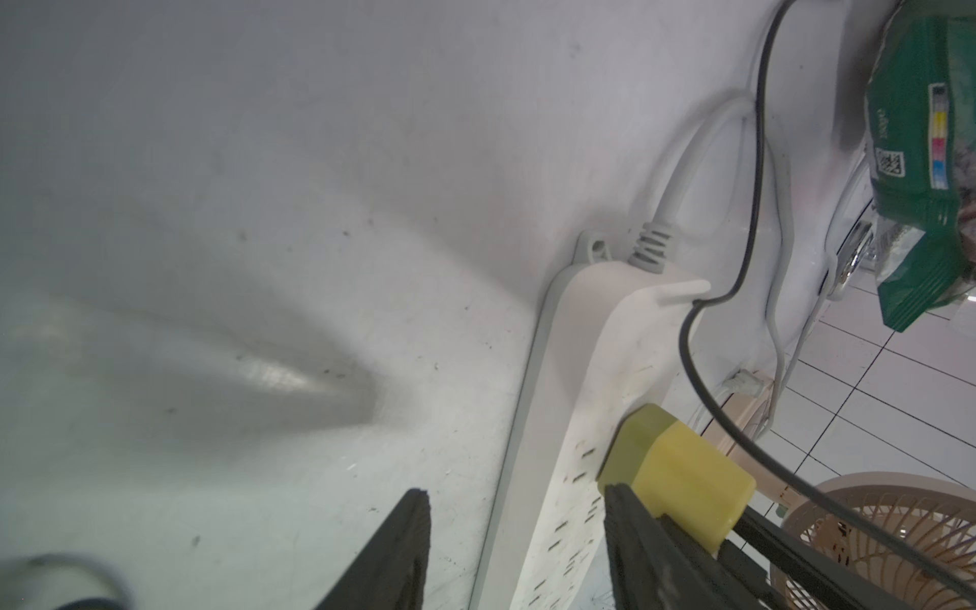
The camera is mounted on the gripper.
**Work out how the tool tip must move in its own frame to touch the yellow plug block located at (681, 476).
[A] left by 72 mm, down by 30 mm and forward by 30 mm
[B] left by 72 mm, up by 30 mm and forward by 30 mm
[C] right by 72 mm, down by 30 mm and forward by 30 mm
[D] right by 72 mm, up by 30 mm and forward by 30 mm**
C

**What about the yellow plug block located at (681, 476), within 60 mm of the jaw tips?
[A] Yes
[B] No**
B

